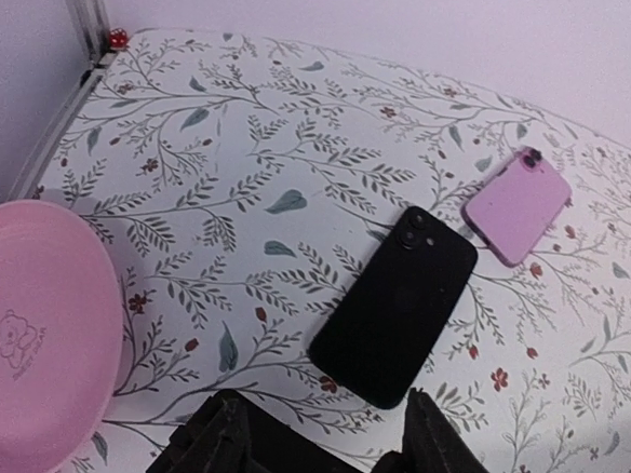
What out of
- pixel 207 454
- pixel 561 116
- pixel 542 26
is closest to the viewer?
pixel 207 454

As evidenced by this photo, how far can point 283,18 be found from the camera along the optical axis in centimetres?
34.5

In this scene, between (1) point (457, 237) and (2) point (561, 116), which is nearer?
(1) point (457, 237)

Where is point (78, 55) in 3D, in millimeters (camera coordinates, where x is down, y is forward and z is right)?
(-213, 340, -284)

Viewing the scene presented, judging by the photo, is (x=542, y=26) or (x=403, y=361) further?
(x=542, y=26)

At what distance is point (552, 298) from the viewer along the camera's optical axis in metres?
0.273

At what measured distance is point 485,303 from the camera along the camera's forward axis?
26.3cm

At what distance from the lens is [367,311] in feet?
0.795

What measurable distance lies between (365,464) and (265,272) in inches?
5.74

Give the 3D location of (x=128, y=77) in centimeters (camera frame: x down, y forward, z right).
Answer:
(-16.1, 31.8, -19.2)

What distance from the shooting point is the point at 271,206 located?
0.274 metres

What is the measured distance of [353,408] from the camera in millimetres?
219

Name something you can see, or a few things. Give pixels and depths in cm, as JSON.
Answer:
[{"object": "pink phone", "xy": [517, 206], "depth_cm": 30.1}]

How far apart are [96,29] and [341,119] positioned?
320 mm

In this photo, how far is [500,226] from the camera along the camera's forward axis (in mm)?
289

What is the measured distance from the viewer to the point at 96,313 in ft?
0.662

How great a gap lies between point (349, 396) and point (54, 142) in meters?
0.341

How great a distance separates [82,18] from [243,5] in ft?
0.641
